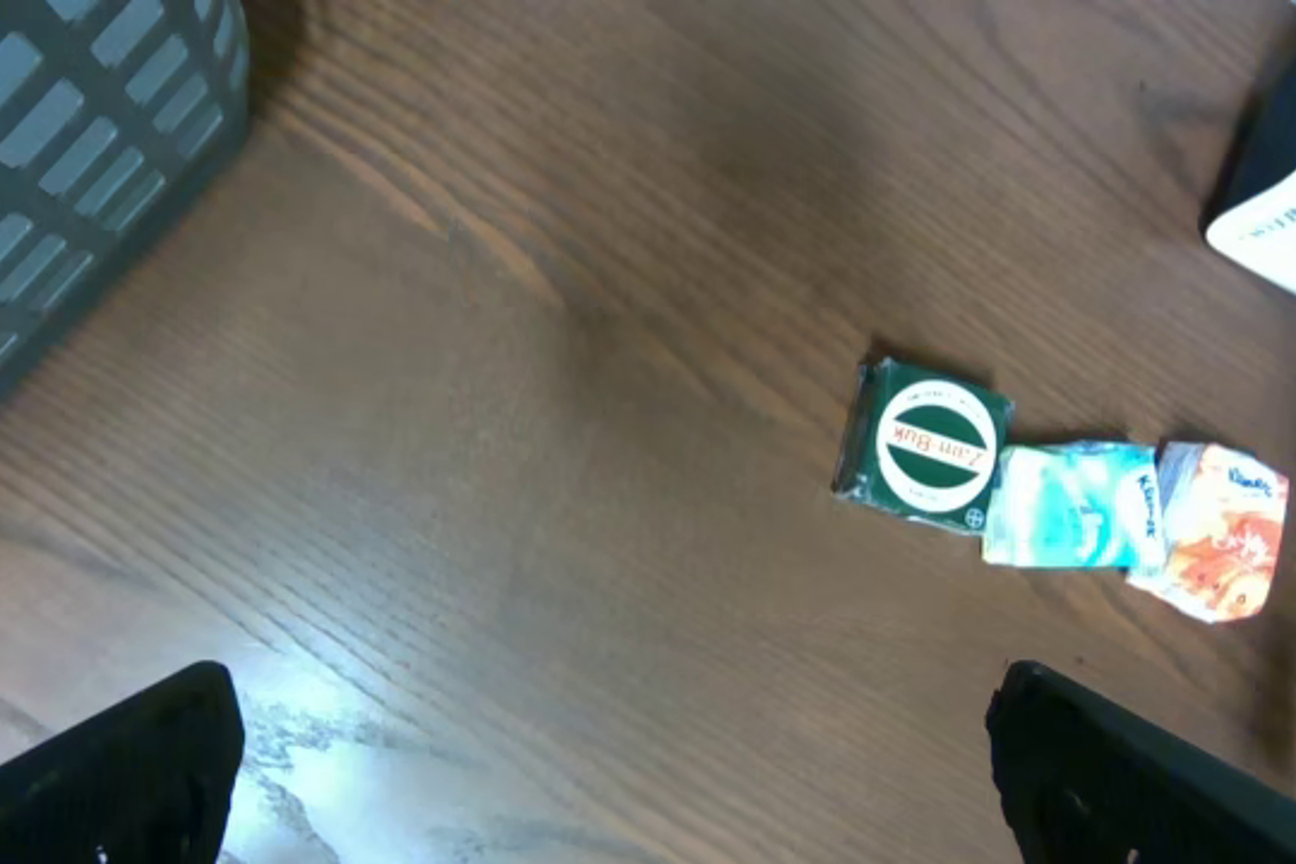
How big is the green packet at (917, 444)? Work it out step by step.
Actual size ≈ 6.4 cm
Edge pixels: (848, 427), (995, 463)
Size in pixels = √((995 − 848)² + (463 − 427)²) = 151 px
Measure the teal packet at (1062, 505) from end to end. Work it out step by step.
Actual size ≈ 7.6 cm
Edge pixels: (990, 505), (1160, 505)
Size in pixels = 1160 − 990 = 170 px
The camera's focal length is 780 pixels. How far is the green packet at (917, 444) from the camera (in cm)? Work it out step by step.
Distance from the camera = focal length × actual size ÷ size in pixels = 780 × 6.4 ÷ 151 = 33.1 cm
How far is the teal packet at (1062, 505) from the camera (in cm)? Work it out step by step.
Distance from the camera = focal length × actual size ÷ size in pixels = 780 × 7.6 ÷ 170 = 34.9 cm
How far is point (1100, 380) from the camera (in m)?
0.375
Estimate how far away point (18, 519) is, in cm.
29.9
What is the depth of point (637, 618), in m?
0.332
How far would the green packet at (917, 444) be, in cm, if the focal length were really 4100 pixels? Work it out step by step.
Distance from the camera = focal length × actual size ÷ size in pixels = 4100 × 6.4 ÷ 151 = 173.8 cm
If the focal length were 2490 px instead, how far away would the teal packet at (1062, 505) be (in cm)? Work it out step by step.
Distance from the camera = focal length × actual size ÷ size in pixels = 2490 × 7.6 ÷ 170 = 111.3 cm
